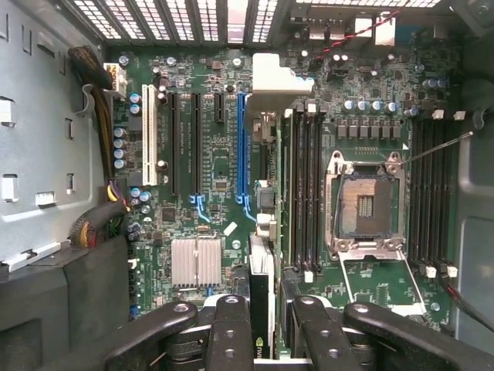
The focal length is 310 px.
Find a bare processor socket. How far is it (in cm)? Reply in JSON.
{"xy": [365, 203], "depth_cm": 28.5}
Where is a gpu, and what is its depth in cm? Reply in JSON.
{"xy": [261, 310], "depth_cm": 12.8}
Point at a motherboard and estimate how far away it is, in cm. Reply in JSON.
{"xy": [224, 185], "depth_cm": 27.5}
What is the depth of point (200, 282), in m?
0.273
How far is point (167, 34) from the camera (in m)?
0.245
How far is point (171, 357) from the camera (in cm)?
9.3
